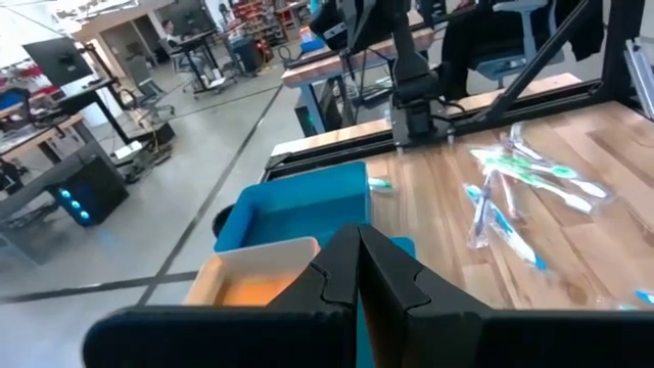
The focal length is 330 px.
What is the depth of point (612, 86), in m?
0.609
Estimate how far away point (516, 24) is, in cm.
203.5
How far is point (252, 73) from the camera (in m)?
6.091
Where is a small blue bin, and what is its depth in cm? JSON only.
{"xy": [298, 205], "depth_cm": 67.7}
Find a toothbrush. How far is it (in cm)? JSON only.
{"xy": [503, 228], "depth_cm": 46.3}
